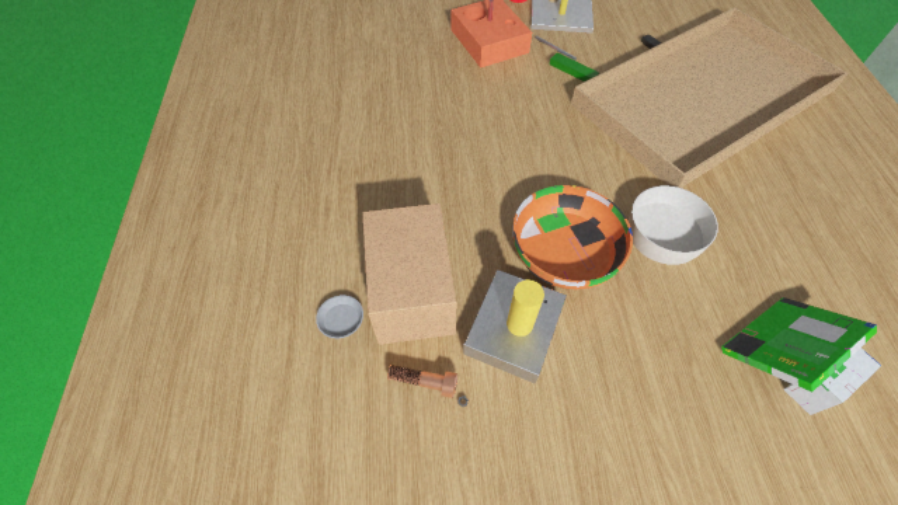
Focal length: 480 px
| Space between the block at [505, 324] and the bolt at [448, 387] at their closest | 1 inch |
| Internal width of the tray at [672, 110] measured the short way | 8 inches |
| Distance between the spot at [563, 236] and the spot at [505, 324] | 6 inches |
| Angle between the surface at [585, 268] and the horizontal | 0° |
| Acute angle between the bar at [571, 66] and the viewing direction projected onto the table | 50° |
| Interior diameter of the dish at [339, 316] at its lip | 2 inches |
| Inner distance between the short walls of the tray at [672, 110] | 13 inches |
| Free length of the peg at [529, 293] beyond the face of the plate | 3 inches |
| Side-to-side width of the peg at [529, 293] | 1 inch |
